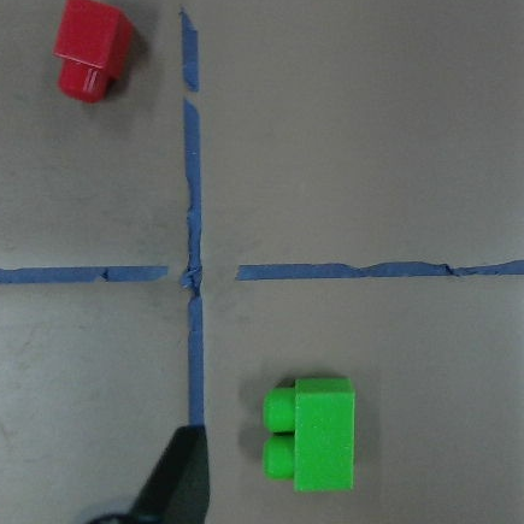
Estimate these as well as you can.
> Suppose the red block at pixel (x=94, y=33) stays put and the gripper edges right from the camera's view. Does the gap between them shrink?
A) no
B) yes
A
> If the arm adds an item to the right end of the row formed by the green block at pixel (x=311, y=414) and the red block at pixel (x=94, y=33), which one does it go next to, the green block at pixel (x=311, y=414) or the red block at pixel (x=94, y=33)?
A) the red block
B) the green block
B
